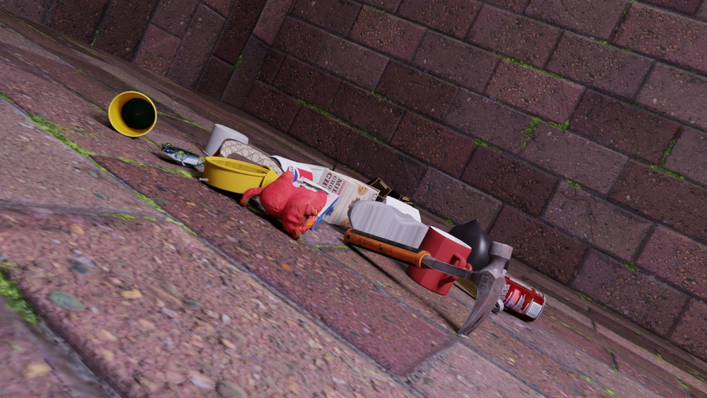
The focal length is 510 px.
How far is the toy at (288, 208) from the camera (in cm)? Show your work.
Opposite edges: (246, 189), (308, 228)
Physical size parallel to the image plane ≈ 11.3 cm
Apparent size = √((308 - 246)² + (228 - 189)²) = 73 px
Depth = focal length · physical size / apparent size = 510 · 11.3 / 73 = 78.9 cm
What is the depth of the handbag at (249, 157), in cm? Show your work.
Opposite edges: (223, 140), (277, 177)
Physical size parallel to the image plane ≈ 12.9 cm
Apparent size = √((277 - 223)² + (177 - 140)²) = 65 px
Depth = focal length · physical size / apparent size = 510 · 12.9 / 65 = 101.2 cm
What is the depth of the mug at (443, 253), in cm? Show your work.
Opposite edges: (454, 236), (426, 288)
Physical size parallel to the image plane ≈ 10.6 cm
Apparent size = √((454 - 426)² + (288 - 236)²) = 59 px
Depth = focal length · physical size / apparent size = 510 · 10.6 / 59 = 91.6 cm
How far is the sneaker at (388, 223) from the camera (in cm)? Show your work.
Opposite edges: (348, 209), (425, 234)
Physical size parallel to the image plane ≈ 17.1 cm
Apparent size = √((425 - 348)² + (234 - 209)²) = 81 px
Depth = focal length · physical size / apparent size = 510 · 17.1 / 81 = 107.7 cm
